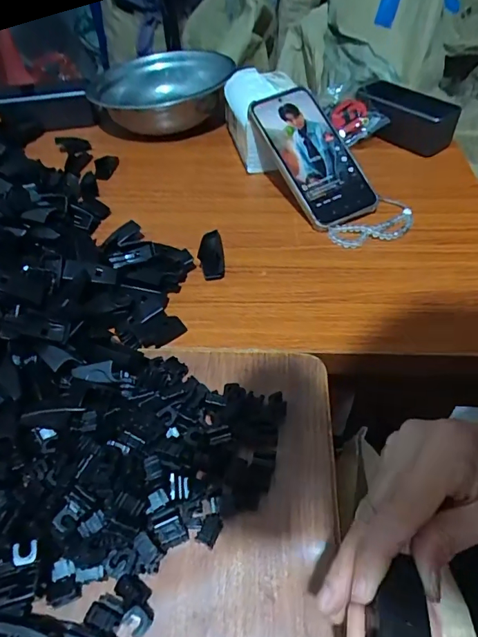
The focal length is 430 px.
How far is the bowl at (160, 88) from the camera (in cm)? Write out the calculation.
Edge pixels: (90, 102), (236, 66)
Actual size across the line of sight ≈ 22.3 cm
Size in pixels = √((236 − 90)² + (102 − 66)²) = 150 px
Distance from the camera = focal length × actual size ÷ size in pixels = 430 × 22.3 ÷ 150 = 63.9 cm
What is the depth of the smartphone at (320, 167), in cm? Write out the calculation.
Edge pixels: (276, 94), (349, 220)
Actual size across the line of sight ≈ 16.5 cm
Size in pixels = √((349 − 276)² + (220 − 94)²) = 146 px
Distance from the camera = focal length × actual size ÷ size in pixels = 430 × 16.5 ÷ 146 = 48.6 cm
